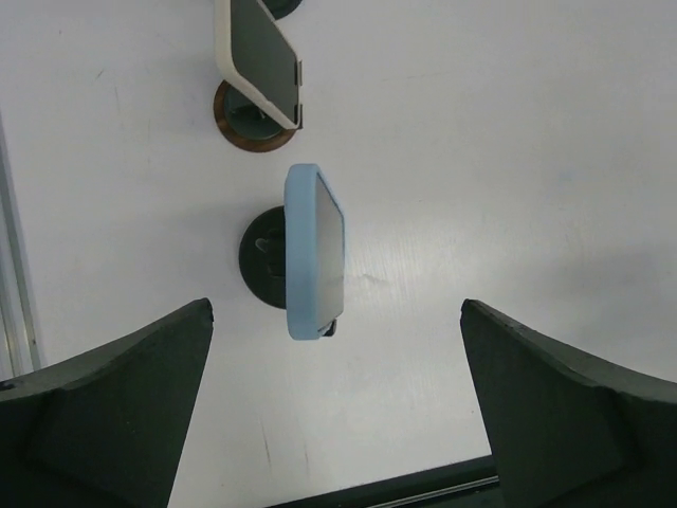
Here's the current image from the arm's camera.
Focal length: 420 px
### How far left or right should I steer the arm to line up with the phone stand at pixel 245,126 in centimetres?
left: 10.0cm

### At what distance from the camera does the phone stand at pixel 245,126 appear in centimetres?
roughly 43.7cm

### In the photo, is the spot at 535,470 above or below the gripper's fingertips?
below

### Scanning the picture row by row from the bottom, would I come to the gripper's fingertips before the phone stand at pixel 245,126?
yes

